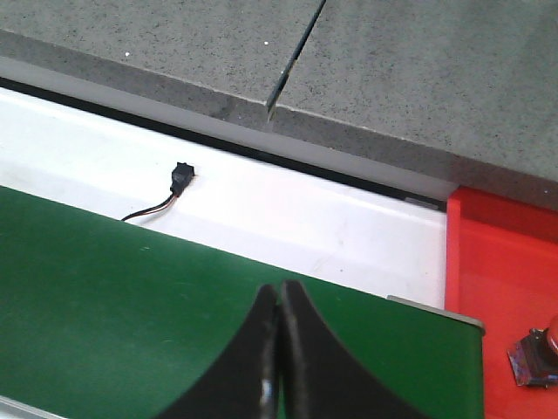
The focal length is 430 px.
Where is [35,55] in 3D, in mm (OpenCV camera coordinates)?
(-276, -165, 497)

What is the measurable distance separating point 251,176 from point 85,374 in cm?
28.0

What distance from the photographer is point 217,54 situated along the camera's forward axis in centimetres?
49.7

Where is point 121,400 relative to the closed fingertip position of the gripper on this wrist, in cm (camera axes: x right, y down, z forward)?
(-10.3, 9.8, 16.3)

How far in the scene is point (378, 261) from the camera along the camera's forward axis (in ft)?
1.471

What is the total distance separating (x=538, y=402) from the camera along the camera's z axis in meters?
0.373

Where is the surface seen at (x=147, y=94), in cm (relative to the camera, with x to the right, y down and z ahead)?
(-14.6, -11.9, 49.1)

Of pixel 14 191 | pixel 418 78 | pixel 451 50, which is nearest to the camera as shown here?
pixel 14 191

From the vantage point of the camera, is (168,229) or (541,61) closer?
(168,229)

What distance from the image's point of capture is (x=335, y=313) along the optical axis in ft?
1.090

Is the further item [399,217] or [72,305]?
[399,217]

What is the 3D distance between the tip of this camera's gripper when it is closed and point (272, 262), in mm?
320

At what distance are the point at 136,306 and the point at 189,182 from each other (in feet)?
0.653

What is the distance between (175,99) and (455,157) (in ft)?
1.000

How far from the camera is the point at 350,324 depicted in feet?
1.077

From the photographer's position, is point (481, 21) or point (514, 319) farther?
point (481, 21)

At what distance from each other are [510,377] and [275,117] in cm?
33.1

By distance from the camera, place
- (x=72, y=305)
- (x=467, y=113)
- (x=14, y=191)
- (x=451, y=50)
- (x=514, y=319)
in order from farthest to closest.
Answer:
(x=451, y=50) > (x=467, y=113) > (x=514, y=319) > (x=14, y=191) > (x=72, y=305)

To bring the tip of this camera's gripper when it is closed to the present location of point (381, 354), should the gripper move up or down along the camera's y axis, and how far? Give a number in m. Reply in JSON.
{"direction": "down", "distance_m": 0.082}

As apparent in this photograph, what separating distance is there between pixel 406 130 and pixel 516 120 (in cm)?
13.2

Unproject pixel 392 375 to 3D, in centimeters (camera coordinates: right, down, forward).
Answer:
(8.3, 12.5, 30.8)

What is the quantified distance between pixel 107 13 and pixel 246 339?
1.802 feet

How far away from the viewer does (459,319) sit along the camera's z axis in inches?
13.37

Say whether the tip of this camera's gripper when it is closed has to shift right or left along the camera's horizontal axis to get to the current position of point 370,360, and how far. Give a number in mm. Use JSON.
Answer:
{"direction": "right", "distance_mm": 65}

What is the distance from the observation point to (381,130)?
0.441 m

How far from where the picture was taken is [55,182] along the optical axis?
1.552 ft

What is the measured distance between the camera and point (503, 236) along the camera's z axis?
0.487 meters
